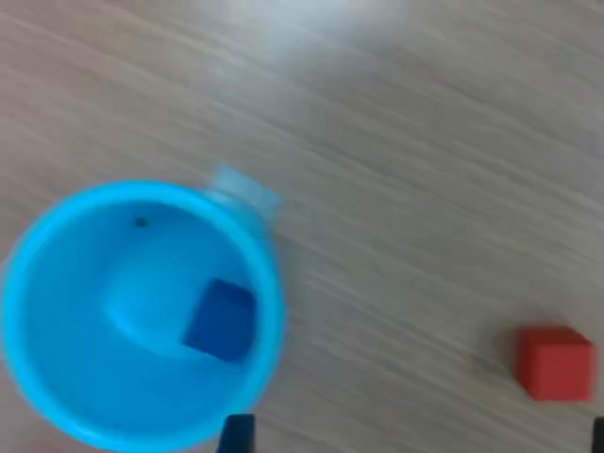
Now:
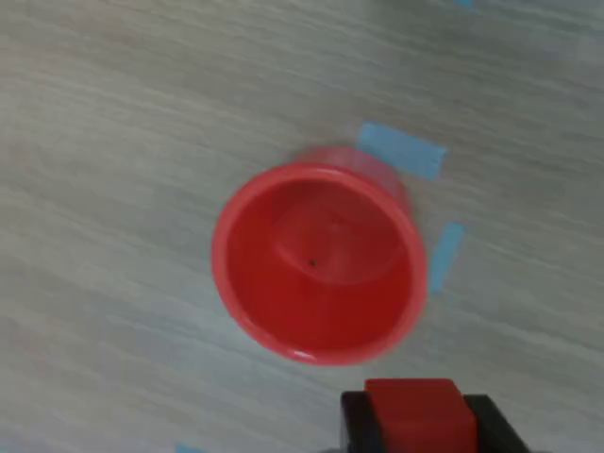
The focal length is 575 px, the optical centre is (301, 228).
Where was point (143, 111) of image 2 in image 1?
out of view
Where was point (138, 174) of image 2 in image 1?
out of view
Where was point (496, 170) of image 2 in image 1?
out of view
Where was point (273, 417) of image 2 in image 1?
out of view
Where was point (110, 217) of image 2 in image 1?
out of view
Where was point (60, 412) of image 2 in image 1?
out of view
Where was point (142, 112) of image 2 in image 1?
out of view
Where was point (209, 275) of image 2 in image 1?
out of view
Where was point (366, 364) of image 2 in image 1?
out of view
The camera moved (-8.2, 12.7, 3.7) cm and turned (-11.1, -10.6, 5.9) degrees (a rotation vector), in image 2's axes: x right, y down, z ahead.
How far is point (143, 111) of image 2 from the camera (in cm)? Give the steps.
Match in image 1: out of view, so can't triangulate
Depth ≈ 31.9 cm
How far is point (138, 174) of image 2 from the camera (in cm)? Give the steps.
Match in image 1: out of view, so can't triangulate
Depth ≈ 33.3 cm
